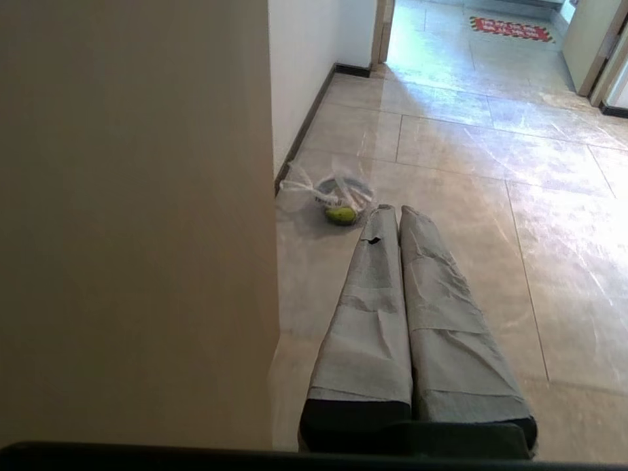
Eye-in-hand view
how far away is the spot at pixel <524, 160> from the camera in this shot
The camera is 61.8 inches from the spot at pixel <524, 160>.

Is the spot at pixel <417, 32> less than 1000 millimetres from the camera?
no

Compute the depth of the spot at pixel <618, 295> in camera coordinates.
42.2 inches or so.

